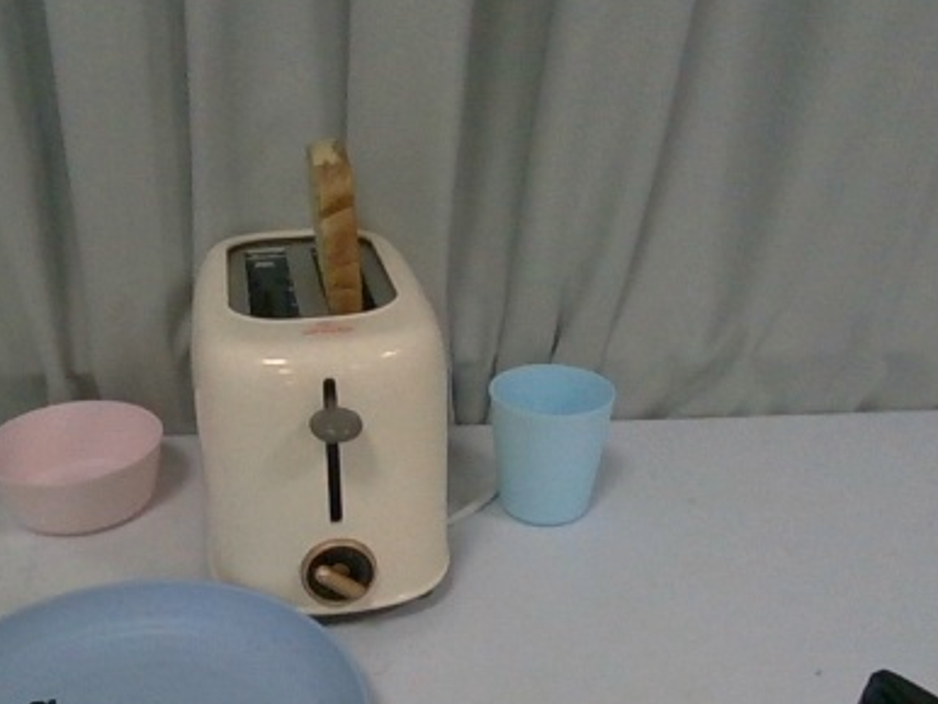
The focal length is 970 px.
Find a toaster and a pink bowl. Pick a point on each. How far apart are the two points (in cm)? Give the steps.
Toaster: at (324, 411), depth: about 45.7 cm
Pink bowl: at (81, 443), depth: about 68.2 cm
Offset across the image: about 17.5 cm
Depth offset = 68.2 - 45.7 = 22.5 cm
Distance = sqrt(offset across the image^2 + depth offset^2) = sqrt(17.5^2 + 22.5^2) = 28.5 cm
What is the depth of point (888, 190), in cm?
62.8
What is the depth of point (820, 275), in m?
0.660
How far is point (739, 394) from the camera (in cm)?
71.9
